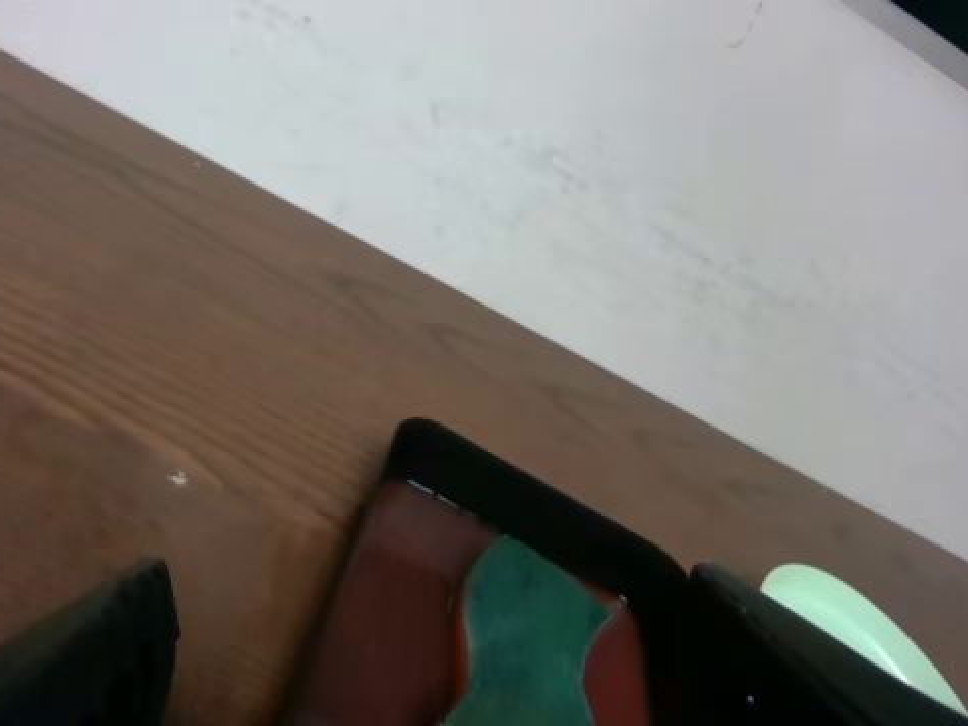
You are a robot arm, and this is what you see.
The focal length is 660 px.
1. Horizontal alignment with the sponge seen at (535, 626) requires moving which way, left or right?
right
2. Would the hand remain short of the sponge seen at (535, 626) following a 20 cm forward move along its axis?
no
